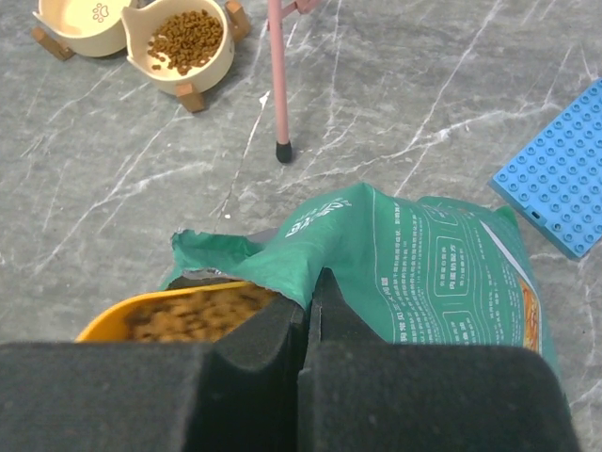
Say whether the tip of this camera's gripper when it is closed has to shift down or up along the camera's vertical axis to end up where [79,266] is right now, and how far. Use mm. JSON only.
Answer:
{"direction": "down", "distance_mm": 32}

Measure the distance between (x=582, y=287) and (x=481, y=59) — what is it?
0.306 meters

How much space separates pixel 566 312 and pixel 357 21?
447 mm

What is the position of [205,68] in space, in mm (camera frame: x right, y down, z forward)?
(-114, -190, 498)

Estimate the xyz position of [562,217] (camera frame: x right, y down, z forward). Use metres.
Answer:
(0.290, -0.009, 0.431)

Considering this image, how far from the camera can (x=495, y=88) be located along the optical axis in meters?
0.499

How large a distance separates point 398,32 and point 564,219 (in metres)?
0.318

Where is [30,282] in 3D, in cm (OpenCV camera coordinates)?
(-32.9, 6.9, 51.9)

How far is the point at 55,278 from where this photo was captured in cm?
51.6

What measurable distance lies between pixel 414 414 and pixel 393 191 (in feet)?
1.546

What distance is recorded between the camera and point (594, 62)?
490 mm

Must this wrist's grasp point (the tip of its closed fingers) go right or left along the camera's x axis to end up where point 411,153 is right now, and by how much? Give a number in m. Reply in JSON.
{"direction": "right", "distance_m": 0.131}

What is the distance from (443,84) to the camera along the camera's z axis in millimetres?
510

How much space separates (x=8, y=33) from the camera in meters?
0.618

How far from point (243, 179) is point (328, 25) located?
9.61 inches

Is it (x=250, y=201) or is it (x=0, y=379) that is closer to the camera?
(x=0, y=379)

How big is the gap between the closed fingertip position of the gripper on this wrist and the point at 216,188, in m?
0.388

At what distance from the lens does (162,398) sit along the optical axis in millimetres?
31

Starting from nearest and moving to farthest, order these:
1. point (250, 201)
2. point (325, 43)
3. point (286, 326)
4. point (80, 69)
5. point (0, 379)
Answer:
point (0, 379) → point (286, 326) → point (250, 201) → point (325, 43) → point (80, 69)

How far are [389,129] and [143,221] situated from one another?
1.073ft

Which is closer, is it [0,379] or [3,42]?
[0,379]

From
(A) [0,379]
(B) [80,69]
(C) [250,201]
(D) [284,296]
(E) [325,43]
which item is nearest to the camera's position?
(A) [0,379]

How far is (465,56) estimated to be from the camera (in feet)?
1.690

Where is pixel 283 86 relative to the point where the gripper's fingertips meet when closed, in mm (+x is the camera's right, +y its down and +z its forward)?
(-23, -170, 295)

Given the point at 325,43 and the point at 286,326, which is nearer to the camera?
the point at 286,326

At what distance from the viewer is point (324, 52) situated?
21.40 inches

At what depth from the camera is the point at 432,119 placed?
501 mm
